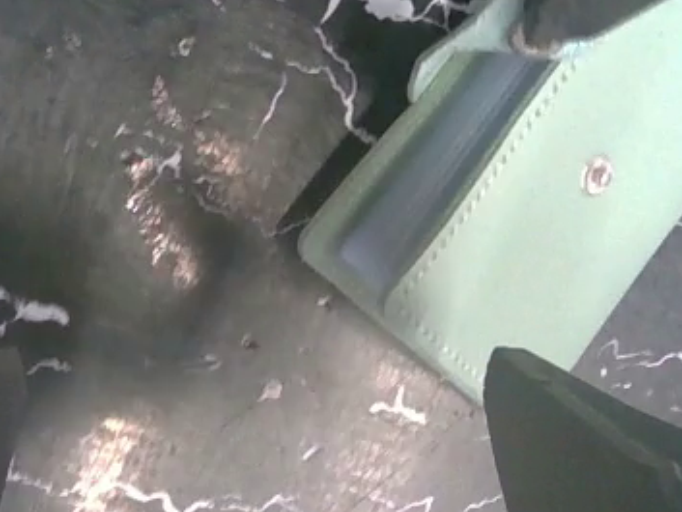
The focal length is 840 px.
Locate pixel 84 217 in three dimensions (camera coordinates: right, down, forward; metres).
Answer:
(-0.058, -0.009, 0.184)

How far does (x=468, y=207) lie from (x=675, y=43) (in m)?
0.059

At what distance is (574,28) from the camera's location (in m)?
0.137

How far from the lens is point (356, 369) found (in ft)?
0.695

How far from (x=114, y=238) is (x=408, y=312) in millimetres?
68

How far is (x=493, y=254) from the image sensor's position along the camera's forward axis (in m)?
0.176

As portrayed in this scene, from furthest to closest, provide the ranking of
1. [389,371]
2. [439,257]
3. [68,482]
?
[389,371]
[68,482]
[439,257]

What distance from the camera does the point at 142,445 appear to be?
0.196 m

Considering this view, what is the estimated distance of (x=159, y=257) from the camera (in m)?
0.191

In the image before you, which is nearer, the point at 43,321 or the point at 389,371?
the point at 43,321

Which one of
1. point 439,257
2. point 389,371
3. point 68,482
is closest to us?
point 439,257

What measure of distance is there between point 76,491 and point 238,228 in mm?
73

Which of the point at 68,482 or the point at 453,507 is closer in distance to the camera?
the point at 68,482

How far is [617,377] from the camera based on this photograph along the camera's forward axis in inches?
9.42

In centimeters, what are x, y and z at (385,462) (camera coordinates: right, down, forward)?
(1.1, 5.3, 21.8)

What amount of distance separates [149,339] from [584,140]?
10.5 centimetres

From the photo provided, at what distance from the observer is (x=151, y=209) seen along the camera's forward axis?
0.619 ft

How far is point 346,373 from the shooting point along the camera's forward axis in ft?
0.692

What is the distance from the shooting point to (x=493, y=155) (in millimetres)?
168

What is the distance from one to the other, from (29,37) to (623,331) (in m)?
0.171

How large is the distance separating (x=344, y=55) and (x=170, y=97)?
0.140ft

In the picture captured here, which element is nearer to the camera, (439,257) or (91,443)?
(439,257)

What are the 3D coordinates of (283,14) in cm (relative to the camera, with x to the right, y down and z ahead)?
(-1.4, -5.6, 19.3)
